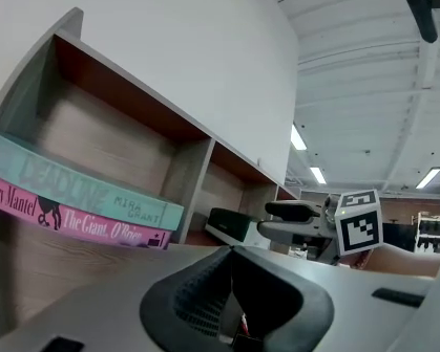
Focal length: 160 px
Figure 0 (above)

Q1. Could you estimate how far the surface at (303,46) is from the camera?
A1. About 125.1 cm.

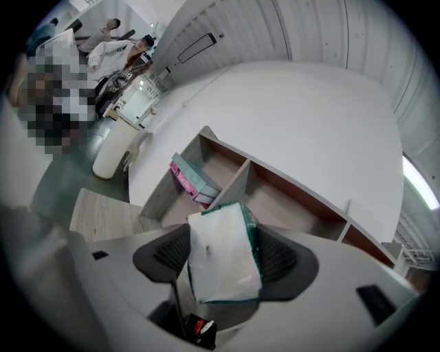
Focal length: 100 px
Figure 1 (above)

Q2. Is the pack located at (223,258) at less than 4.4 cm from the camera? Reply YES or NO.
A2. NO.

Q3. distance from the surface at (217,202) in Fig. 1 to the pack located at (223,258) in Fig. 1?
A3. About 22.6 cm.

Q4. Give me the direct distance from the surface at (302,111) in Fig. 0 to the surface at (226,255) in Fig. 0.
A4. About 272.4 cm.

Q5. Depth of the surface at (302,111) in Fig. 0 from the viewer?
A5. About 223.2 cm.

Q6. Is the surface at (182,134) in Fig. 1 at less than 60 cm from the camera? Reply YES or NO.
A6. NO.

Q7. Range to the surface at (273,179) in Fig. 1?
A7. About 30.0 cm.

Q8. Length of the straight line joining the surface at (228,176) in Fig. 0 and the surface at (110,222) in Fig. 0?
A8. About 39.7 cm.

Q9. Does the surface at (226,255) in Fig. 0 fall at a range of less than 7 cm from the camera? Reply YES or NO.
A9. NO.

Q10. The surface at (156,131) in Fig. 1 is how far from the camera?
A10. About 124.5 cm.

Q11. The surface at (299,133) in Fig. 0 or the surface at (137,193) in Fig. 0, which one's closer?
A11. The surface at (137,193) in Fig. 0.

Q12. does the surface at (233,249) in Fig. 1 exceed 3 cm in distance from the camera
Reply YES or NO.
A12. YES.

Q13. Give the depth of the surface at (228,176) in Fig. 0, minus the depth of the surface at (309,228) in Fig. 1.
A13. 27.0 cm.

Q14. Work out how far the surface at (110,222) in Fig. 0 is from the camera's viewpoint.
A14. About 15.6 cm.

